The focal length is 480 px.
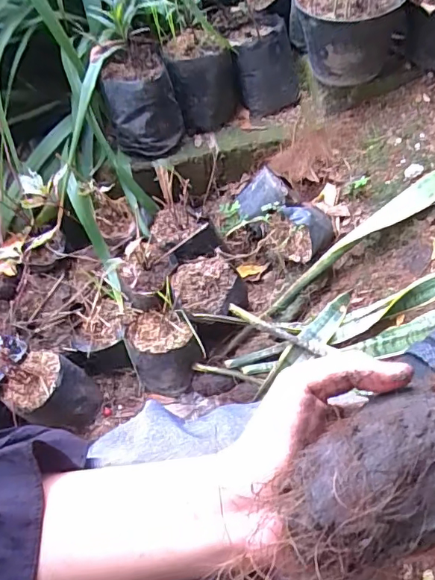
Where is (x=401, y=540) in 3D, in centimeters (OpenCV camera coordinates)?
(6.8, 9.3, 16.9)

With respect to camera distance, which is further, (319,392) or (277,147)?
(277,147)

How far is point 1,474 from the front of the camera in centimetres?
25.7

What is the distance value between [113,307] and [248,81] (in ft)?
1.630

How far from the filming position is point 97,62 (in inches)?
33.60

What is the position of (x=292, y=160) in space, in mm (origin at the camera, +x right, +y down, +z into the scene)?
(142, -240, 907)

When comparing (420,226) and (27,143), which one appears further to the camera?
(27,143)

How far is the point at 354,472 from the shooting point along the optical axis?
172 millimetres

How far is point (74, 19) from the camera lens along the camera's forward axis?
2.899 ft

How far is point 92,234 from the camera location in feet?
2.930

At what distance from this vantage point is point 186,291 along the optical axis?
2.613ft

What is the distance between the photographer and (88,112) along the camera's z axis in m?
0.880

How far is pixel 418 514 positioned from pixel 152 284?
0.683 meters

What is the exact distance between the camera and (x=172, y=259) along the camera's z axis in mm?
844

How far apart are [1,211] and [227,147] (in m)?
0.428

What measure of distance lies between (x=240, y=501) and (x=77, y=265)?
772mm

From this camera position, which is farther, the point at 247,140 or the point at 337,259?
the point at 247,140

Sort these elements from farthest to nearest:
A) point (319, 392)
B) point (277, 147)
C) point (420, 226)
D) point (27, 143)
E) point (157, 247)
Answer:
1. point (27, 143)
2. point (277, 147)
3. point (157, 247)
4. point (420, 226)
5. point (319, 392)

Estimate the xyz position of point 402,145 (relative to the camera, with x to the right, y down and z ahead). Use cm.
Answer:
(32.4, -25.2, 83.8)

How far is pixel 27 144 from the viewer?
3.441 ft

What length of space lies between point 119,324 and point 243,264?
0.837ft

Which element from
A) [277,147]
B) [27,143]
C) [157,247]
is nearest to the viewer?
[157,247]

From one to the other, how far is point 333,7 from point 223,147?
29.8 cm
